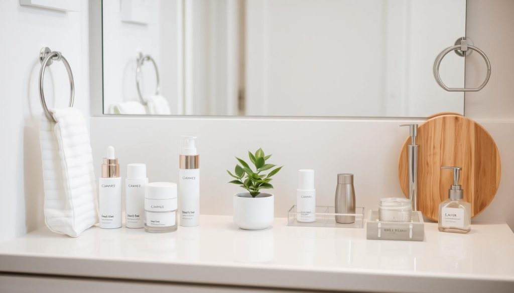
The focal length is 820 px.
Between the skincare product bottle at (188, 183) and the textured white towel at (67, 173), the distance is 0.22 m.
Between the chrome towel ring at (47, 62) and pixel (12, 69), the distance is 0.09 m.
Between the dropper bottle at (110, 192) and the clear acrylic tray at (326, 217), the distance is 0.41 m.
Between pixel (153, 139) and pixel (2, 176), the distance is 0.34 m.
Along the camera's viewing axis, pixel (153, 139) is 1.65 m out.
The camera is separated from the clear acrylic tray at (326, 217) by 1.57 m.
